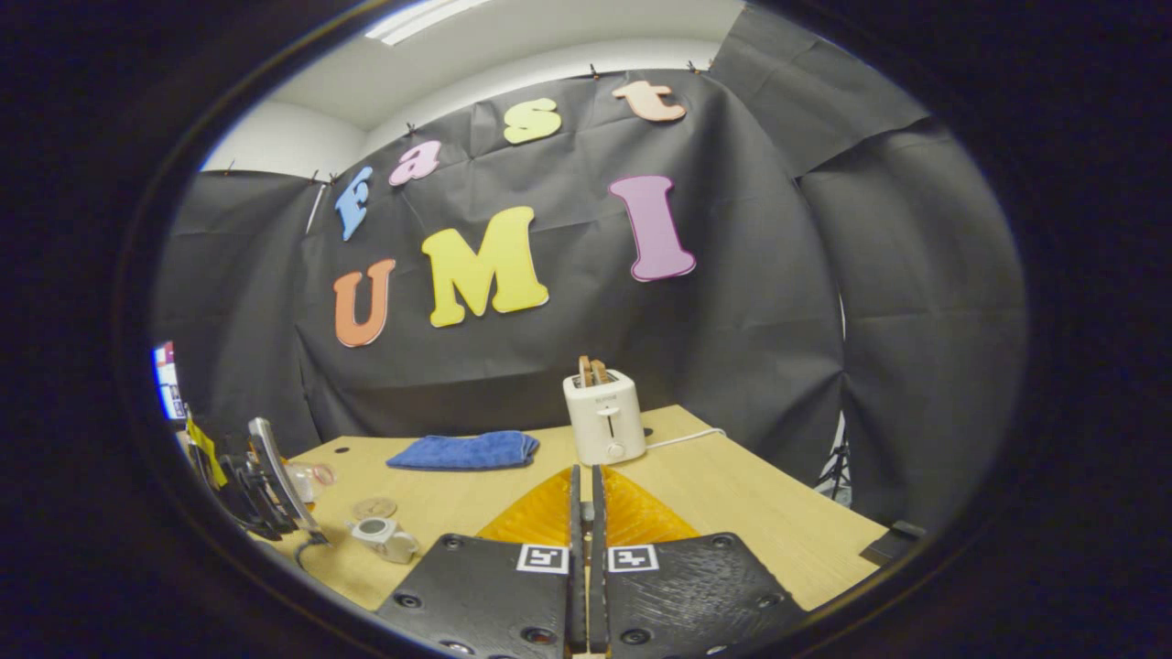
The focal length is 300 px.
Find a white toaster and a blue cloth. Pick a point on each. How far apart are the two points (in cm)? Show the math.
White toaster: pixel (604, 404), depth ~ 51.2 cm
Blue cloth: pixel (502, 449), depth ~ 63.8 cm
Gap across the image ~ 26.5 cm
Depth gap = 63.8 - 51.2 = 12.6 cm
Distance = sqrt(gap across the image**2 + depth gap**2) = sqrt(26.5**2 + 12.6**2) = 29.3 cm
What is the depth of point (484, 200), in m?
0.774
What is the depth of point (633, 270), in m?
0.716
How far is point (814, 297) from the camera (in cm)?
62.2
